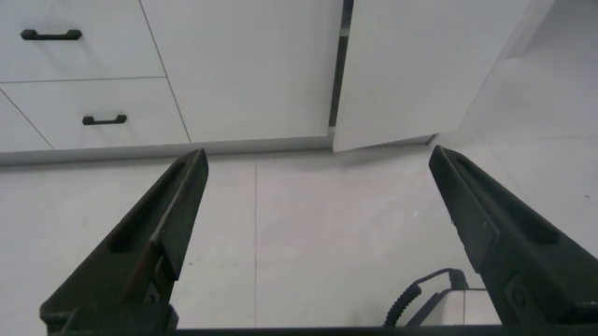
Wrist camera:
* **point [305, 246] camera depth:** 77.7 cm.
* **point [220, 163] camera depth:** 94.3 cm.
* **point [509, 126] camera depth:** 114.8 cm.
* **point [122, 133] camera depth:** 80.4 cm.
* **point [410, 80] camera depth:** 77.1 cm.
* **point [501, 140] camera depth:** 109.4 cm.
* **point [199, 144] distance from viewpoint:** 89.8 cm.
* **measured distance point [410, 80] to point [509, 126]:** 65.1 cm.
